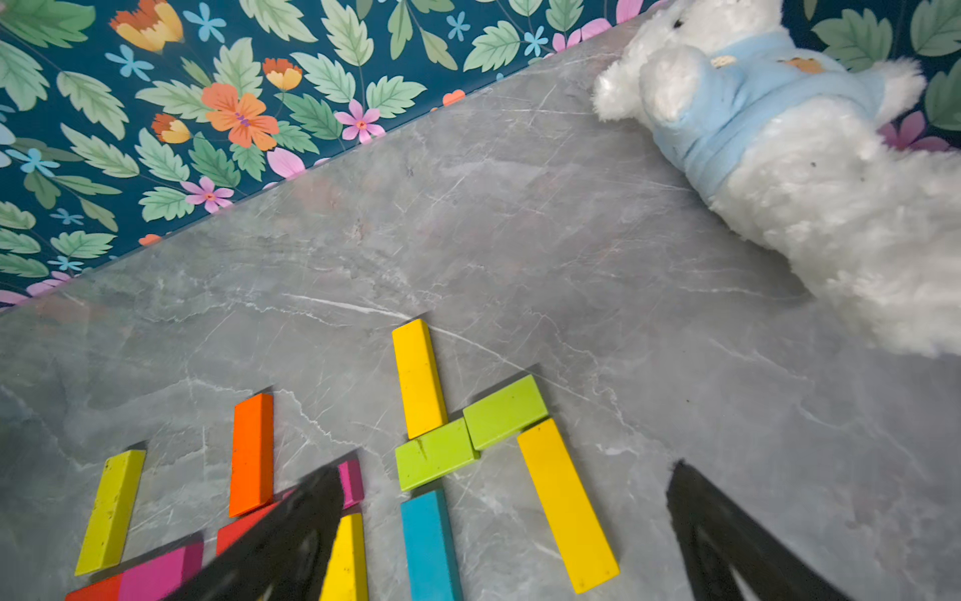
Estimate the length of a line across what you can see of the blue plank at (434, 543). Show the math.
Real size: about 3.4 cm
Edge pixels: (405, 548), (453, 540)
Size in the image = sqrt((453 - 405)^2 + (548 - 540)^2) = 49 px
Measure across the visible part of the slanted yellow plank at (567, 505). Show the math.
Real size: about 3.0 cm
Edge pixels: (545, 515), (587, 497)
Size in the image = sqrt((587 - 545)^2 + (515 - 497)^2) = 46 px
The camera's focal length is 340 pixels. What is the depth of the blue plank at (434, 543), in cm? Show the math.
Depth = focal length * real size / size in the image = 340 * 3.4 / 49 = 23.6 cm
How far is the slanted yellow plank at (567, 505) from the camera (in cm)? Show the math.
Depth = focal length * real size / size in the image = 340 * 3.0 / 46 = 22.2 cm
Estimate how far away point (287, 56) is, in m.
0.36
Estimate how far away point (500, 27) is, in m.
0.38
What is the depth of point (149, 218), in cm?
48.1
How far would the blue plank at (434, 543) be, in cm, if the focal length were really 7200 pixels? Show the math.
Depth = focal length * real size / size in the image = 7200 * 3.4 / 49 = 499.6 cm
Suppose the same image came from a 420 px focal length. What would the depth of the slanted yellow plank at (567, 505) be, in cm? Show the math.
Depth = focal length * real size / size in the image = 420 * 3.0 / 46 = 27.4 cm
